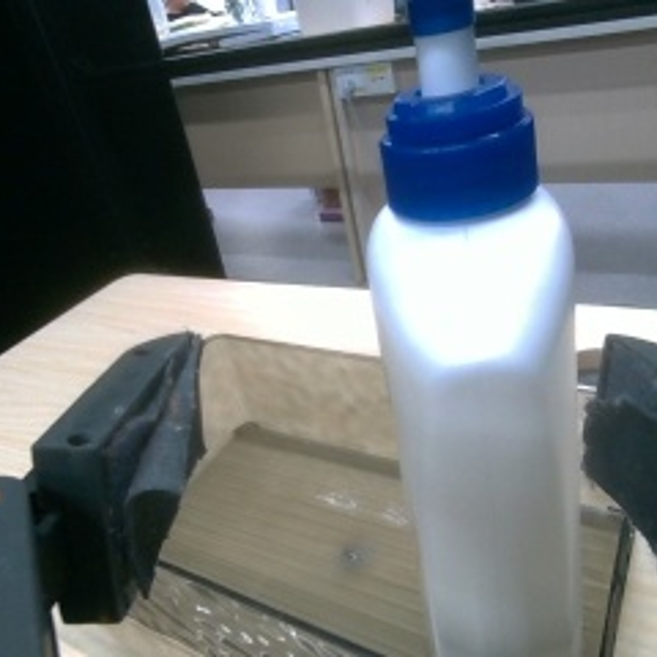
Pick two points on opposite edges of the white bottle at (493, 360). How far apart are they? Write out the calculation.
Physical size ≈ 4.0 cm
Endpoints: (388, 365), (574, 357)
Apparent size = √((574 − 388)² + (365 − 357)²) = 186 px
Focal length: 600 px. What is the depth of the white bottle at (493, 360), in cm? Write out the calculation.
Distance from the camera = focal length × physical size ÷ apparent size = 600 × 4.0 ÷ 186 = 12.9 cm
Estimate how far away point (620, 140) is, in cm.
135.1
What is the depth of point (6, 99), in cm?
129.5
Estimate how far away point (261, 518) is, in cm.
35.0
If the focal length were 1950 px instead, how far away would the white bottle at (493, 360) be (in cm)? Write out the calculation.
Distance from the camera = focal length × physical size ÷ apparent size = 1950 × 4.0 ÷ 186 = 41.9 cm
